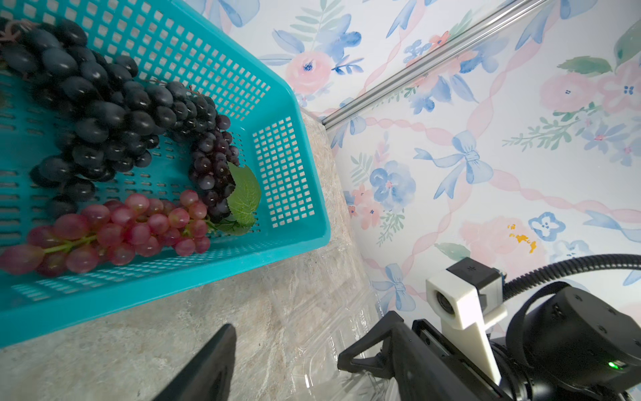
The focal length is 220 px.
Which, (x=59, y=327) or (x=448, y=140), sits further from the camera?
(x=448, y=140)

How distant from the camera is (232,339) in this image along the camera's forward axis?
89 mm

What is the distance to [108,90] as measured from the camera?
196mm

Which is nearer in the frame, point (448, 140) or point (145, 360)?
point (145, 360)

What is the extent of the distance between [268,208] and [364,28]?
0.436 meters

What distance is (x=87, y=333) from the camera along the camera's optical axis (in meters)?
0.181

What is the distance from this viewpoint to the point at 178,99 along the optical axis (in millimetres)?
222

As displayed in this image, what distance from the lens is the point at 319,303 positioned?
1.480 feet

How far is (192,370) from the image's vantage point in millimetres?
68

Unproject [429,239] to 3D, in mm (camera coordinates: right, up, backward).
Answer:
(337, -97, -666)

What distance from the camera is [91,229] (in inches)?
6.94

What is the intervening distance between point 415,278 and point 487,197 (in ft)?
0.950

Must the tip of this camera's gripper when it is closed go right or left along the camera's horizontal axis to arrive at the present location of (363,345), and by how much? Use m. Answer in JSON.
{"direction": "right", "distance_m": 0.047}

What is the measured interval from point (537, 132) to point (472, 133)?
0.134 m

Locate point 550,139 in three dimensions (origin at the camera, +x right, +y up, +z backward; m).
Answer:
(0.569, 0.148, -0.542)

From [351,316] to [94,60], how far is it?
57.5 cm

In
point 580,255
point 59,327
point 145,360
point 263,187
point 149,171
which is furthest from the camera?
point 580,255

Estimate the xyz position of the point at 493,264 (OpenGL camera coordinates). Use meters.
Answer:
(0.472, -0.149, -0.593)

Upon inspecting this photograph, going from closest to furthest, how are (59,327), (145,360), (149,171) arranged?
(59,327) → (145,360) → (149,171)

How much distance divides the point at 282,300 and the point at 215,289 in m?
0.125

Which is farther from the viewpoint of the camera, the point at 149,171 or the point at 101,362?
the point at 149,171

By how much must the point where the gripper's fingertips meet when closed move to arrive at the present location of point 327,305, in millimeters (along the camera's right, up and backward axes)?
(25, -149, -379)

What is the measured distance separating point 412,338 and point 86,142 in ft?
0.831

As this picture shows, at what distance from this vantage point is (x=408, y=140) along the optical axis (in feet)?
2.285

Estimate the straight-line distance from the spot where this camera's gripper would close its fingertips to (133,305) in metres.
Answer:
0.110

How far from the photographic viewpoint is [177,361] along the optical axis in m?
0.226

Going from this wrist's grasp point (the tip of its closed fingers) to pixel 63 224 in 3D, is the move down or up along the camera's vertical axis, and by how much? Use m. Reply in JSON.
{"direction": "up", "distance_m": 0.037}
